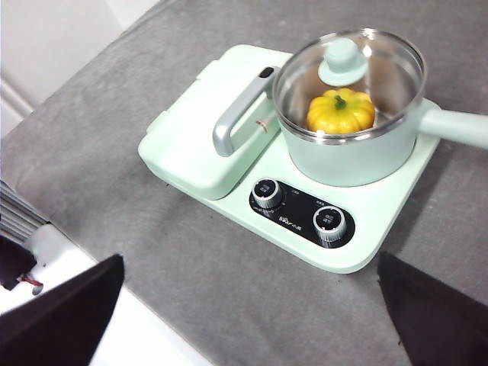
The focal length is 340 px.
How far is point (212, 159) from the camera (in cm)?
43.8
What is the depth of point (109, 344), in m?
0.44
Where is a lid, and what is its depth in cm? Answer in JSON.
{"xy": [346, 65], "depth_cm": 34.1}
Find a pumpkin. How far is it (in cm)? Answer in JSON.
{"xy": [341, 111], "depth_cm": 40.1}
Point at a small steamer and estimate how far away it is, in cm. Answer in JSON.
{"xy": [357, 153], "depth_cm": 34.9}
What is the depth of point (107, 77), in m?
0.80
